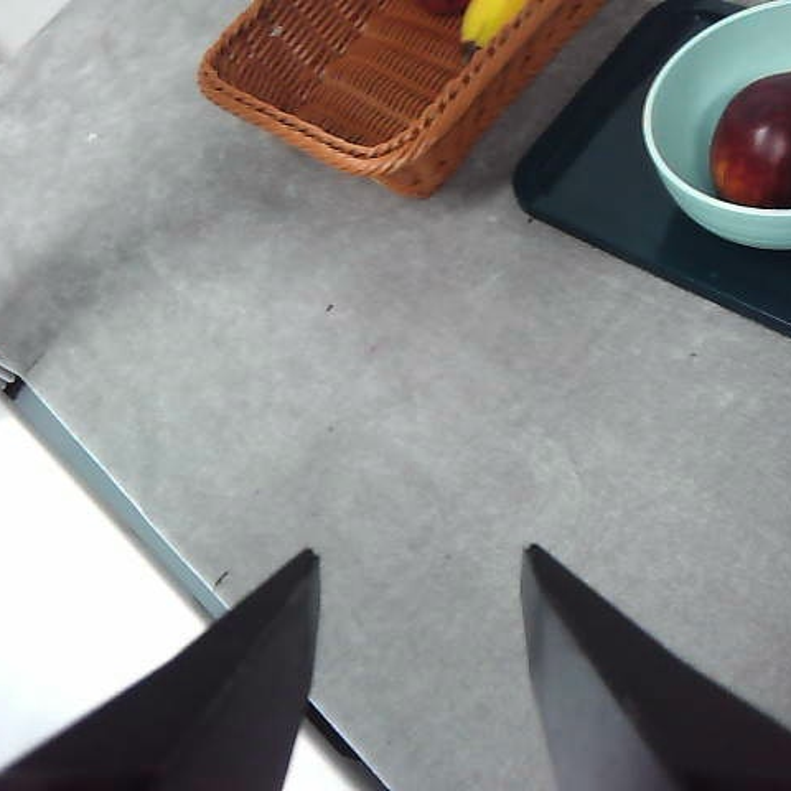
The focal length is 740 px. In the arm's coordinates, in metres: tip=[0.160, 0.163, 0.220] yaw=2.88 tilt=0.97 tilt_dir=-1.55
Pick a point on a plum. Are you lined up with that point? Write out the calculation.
Plum: at (786, 135)
Where the gripper would land if lowered straight down: (613, 727)
Offset right in the picture ≈ 0.107 m
Offset up in the picture ≈ 0.208 m
Picture right, in the arm's axes = (cos(yaw), sin(yaw)) = (cos(2.88), sin(2.88)) = (-0.966, 0.259)
Picture up, in the arm's axes = (-sin(yaw), cos(yaw)) = (-0.259, -0.966)
Move = offset right * picture right + offset up * picture up = 0.107 * (-0.966, 0.259) + 0.208 * (-0.259, -0.966) = (-0.157, -0.173) m
New position = tip + move = (0.160, 0.163) + (-0.157, -0.173) = (0.003, -0.010) m
Length of the move = sqrt((-0.157)^2 + (-0.173)^2) = 0.234 m
Lined up (within 0.02 m)? 0.234 >= 0.02, so no
